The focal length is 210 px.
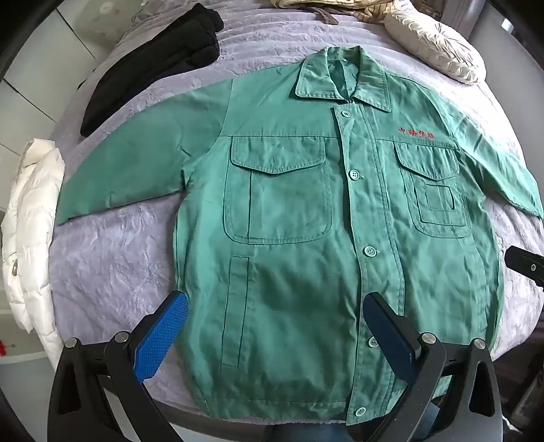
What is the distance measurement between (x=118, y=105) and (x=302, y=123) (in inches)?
19.20

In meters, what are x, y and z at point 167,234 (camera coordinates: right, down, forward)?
(-0.164, 0.004, 0.304)

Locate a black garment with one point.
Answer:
(153,65)

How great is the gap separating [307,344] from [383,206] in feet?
0.71

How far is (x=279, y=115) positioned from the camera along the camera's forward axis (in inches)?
12.60

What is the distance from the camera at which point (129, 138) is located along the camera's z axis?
0.35 meters

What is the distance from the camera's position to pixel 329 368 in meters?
0.22

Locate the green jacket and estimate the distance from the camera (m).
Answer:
(306, 221), 0.284 m

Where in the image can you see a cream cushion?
(435, 44)

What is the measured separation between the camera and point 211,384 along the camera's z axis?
0.23m

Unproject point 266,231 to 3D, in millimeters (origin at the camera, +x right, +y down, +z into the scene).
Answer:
(-7, -1, 287)

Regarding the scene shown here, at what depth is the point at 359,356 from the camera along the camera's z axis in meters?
0.21

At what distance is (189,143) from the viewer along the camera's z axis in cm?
32.3

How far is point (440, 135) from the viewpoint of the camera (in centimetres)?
27.4

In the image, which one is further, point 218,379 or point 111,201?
point 111,201

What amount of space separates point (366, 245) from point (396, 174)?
0.13 m

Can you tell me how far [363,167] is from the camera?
0.29 metres

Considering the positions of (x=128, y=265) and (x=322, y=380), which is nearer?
(x=322, y=380)

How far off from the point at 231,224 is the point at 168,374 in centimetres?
26.5

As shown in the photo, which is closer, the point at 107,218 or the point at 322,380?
the point at 322,380

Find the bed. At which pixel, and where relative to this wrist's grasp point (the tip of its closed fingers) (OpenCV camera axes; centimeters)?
(112, 258), offset (-29.3, 1.5, 17.4)
